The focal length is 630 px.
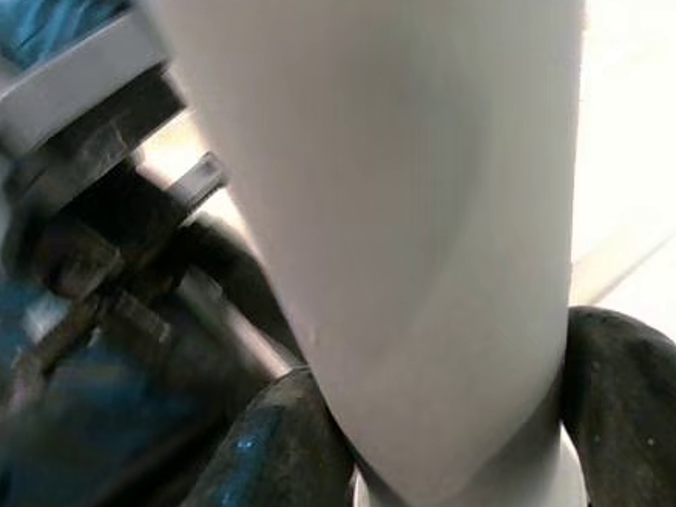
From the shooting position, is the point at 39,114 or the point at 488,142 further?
the point at 39,114

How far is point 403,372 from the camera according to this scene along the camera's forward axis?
6.6 centimetres

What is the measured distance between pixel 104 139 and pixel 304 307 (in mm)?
91

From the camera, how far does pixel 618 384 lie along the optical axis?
65 mm

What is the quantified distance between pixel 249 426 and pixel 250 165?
29 millimetres

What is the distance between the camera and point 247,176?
0.060 meters

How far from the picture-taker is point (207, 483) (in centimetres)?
6.4

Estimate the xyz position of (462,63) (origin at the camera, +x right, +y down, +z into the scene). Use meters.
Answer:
(0.011, -0.016, 0.054)

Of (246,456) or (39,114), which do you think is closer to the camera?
(246,456)

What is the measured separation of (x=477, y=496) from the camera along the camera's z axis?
3.08 inches

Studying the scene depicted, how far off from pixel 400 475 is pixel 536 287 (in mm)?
31

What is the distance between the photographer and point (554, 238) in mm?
64

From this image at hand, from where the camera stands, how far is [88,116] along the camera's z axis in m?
0.133

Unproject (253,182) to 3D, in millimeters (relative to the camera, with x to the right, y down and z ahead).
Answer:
(-8, -7, 60)

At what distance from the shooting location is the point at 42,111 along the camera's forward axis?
12.9 cm

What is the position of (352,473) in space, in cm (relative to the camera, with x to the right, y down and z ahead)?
(0.2, 2.9, 8.0)

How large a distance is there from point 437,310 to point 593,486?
1.25 inches

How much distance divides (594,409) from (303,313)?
3.5 centimetres

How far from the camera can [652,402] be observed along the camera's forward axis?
0.202 ft
